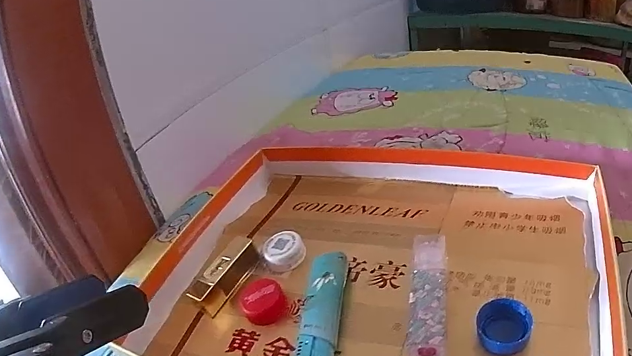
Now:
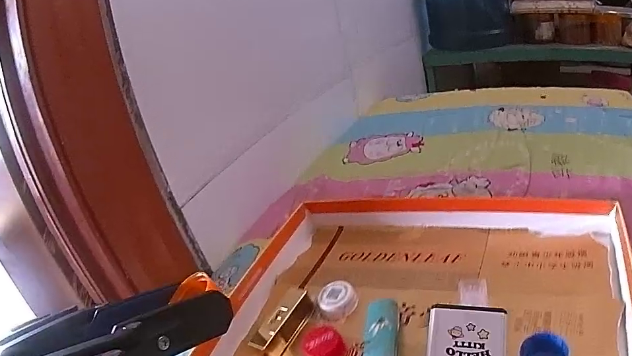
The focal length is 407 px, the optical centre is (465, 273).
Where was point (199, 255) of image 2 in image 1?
[151, 201]
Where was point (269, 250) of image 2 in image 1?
[219, 197]
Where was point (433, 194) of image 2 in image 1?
[400, 146]
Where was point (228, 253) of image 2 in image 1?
[181, 201]
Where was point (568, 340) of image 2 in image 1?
[533, 309]
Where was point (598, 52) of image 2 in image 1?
[590, 27]
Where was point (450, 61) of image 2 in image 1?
[435, 23]
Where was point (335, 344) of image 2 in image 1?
[276, 299]
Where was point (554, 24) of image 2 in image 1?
out of view
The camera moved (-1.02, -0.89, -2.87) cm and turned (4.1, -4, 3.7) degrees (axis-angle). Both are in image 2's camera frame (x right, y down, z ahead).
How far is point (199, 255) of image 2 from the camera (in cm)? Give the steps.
Same point in image 1: (151, 201)
Lens distortion: too large to triangulate
Estimated depth ≈ 35.6 cm
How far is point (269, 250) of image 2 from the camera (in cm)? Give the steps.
Same point in image 1: (219, 197)
Lens distortion: too large to triangulate
Estimated depth ≈ 33.0 cm
